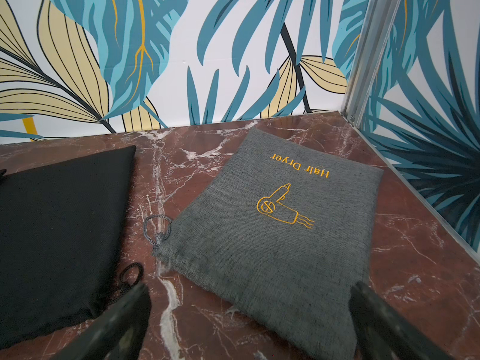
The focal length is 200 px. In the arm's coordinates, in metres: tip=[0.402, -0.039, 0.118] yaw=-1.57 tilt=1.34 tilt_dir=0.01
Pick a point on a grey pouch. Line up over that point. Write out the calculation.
Grey pouch: pixel (276, 224)
Going straight down, the gripper lands at: (253, 351)
Error right in the picture: about 0.028 m
Error up in the picture: about 0.109 m
Picture right, in the arm's axes = (cos(yaw), sin(yaw)) = (cos(-1.57), sin(-1.57)) = (0.001, -1.000)
Picture up, in the arm's axes = (-sin(yaw), cos(yaw)) = (1.000, 0.001)
Move = error right * picture right + error up * picture up = 0.028 * (0.001, -1.000) + 0.109 * (1.000, 0.001) = (0.109, -0.028) m
New position = tip + move = (0.402, -0.039) + (0.109, -0.028) = (0.511, -0.067) m
Distance to move = sqrt(0.109^2 + (-0.028)^2) = 0.113 m
Lined up before the move (within 0.02 m)? 0.113 >= 0.02, so no
